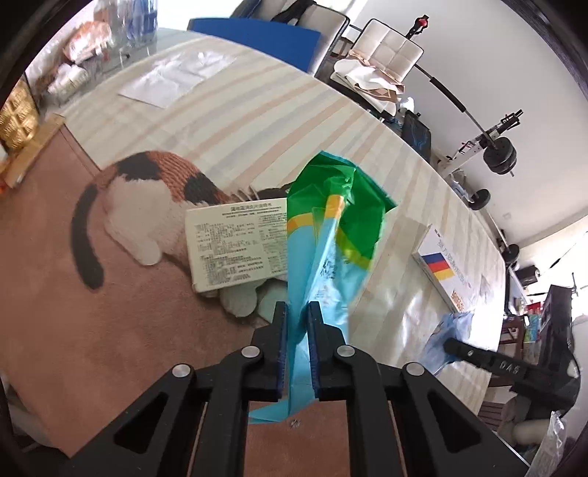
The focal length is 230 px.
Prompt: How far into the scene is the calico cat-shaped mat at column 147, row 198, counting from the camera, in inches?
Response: I'd estimate 7.5 in.

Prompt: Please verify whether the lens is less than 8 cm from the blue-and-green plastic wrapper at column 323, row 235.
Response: nope

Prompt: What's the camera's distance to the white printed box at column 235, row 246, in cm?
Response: Roughly 18.9 cm from the viewpoint.

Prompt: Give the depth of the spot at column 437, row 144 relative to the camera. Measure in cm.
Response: Looks like 170.1 cm.

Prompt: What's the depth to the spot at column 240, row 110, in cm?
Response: Maybe 26.4 cm.

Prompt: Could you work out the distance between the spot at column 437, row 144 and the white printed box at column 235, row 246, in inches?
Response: Just about 90.3 in.

